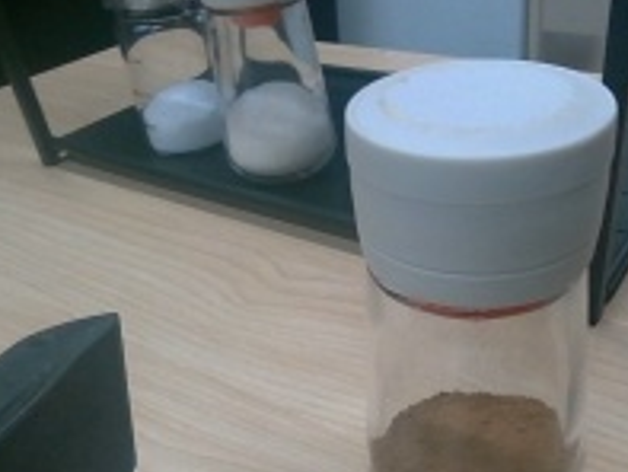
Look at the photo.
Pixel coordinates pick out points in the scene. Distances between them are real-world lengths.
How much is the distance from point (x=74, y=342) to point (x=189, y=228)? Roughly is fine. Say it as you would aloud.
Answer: thirty-six centimetres
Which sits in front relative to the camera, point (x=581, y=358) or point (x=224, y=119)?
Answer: point (x=581, y=358)
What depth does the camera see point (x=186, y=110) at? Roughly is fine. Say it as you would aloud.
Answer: forty-seven centimetres
